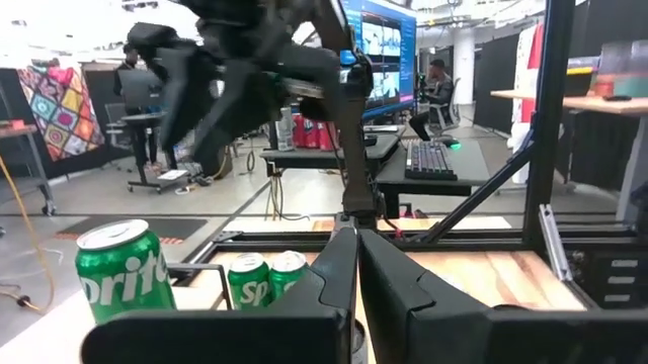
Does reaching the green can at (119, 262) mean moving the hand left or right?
left

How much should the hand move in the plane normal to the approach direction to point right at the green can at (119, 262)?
left: 7 inches; down: 4 inches

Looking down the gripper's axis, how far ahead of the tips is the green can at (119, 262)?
6 inches

